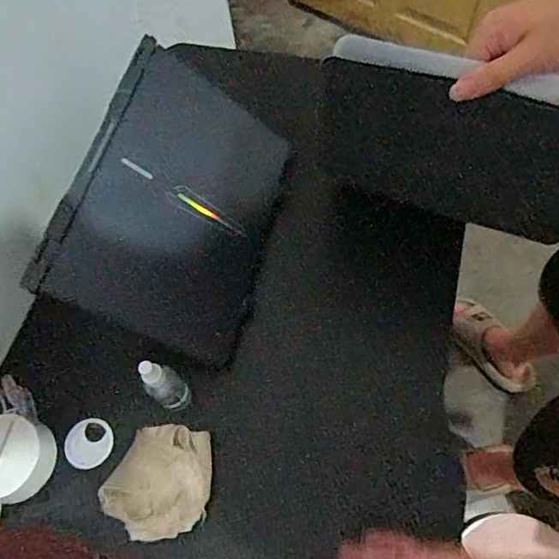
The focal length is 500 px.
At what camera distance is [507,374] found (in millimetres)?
1243

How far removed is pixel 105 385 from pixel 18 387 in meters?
0.095

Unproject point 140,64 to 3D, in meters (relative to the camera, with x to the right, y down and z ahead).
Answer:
(-0.164, -0.254, 0.594)

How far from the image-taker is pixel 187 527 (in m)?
0.537

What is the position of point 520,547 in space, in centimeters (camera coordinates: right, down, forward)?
(51.3, 57.2, 107.3)

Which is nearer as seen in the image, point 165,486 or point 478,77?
point 478,77

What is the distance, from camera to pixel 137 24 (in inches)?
23.60

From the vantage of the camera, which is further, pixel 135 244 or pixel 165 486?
pixel 135 244

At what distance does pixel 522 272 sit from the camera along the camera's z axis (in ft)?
4.290

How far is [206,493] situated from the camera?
0.551 metres

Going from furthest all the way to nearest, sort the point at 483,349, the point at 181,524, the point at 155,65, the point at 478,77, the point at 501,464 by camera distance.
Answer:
the point at 483,349 → the point at 501,464 → the point at 155,65 → the point at 181,524 → the point at 478,77

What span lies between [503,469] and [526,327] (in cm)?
34.3

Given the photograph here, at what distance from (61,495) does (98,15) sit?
0.544 m

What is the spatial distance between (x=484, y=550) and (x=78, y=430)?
0.944 m

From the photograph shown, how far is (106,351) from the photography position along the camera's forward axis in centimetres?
61.7

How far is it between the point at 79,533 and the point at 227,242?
394mm

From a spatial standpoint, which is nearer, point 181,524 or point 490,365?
point 181,524

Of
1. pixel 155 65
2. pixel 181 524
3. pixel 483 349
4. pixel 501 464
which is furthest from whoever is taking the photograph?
pixel 483 349

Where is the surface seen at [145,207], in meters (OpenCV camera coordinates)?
(-0.162, -0.087, 0.608)

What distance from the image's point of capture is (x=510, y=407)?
122.7 centimetres

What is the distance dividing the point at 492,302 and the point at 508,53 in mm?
1040

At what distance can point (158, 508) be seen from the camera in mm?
530

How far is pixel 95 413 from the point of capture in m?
0.605
